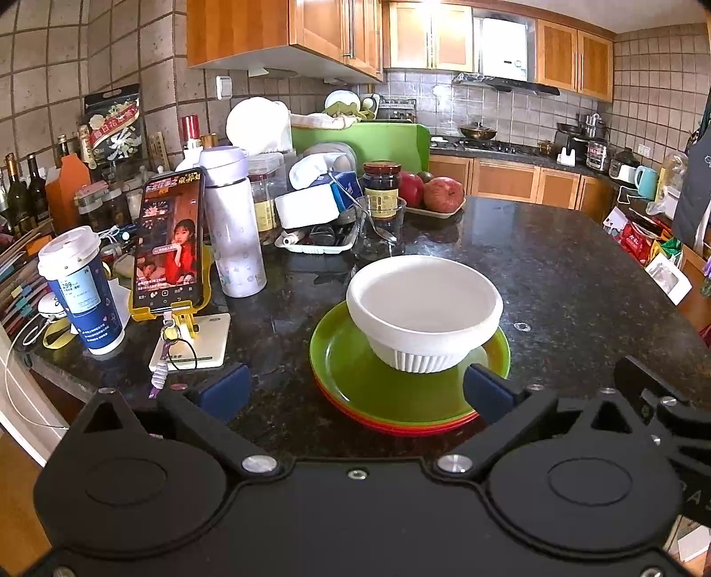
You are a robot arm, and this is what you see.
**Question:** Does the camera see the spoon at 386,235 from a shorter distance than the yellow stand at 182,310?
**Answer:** no

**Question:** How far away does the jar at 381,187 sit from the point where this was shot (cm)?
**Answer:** The depth is 52.4 cm.

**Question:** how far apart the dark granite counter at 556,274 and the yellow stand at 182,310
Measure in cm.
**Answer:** The distance is about 51.4 cm.

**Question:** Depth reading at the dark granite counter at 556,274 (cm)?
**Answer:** About 46.2 cm.

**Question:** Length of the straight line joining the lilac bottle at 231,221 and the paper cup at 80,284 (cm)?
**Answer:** 19.7 cm

